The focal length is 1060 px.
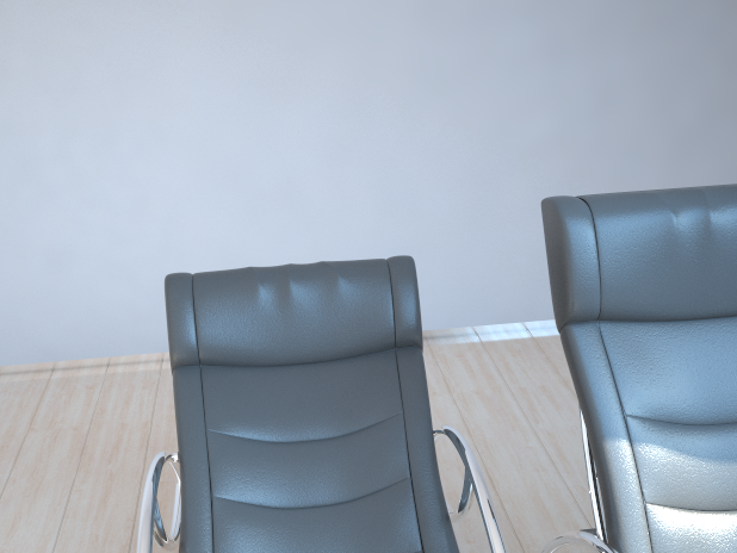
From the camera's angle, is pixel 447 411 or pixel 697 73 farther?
pixel 697 73

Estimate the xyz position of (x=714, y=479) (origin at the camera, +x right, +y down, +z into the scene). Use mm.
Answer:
(787, 462, 2384)

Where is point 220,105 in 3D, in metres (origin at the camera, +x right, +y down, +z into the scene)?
(-0.64, -0.74, 4.62)

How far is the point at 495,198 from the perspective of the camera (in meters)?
4.89

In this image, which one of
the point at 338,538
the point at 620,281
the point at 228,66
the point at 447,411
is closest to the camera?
the point at 620,281

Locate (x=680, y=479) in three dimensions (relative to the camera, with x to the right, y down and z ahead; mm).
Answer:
(702, 458, 2362)

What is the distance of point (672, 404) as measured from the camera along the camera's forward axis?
2.43 metres

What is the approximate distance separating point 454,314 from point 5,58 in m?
2.29

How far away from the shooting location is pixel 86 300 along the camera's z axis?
481 centimetres

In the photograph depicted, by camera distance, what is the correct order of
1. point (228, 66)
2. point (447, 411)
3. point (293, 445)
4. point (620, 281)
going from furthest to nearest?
point (228, 66), point (447, 411), point (293, 445), point (620, 281)

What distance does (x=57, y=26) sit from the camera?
4.44m

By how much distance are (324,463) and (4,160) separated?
98.6 inches

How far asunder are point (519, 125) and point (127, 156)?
1749 mm

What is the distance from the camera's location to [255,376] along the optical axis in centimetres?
299

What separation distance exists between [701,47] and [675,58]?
13 centimetres

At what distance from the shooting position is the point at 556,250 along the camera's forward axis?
2.48 m

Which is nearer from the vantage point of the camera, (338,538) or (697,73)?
(338,538)

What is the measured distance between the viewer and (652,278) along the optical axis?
97.4 inches

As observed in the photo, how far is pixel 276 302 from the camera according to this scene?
9.94ft

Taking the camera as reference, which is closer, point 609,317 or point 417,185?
point 609,317

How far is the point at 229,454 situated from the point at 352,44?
2.36 m

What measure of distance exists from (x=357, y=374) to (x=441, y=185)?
2.01m

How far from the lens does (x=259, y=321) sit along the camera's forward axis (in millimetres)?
3014
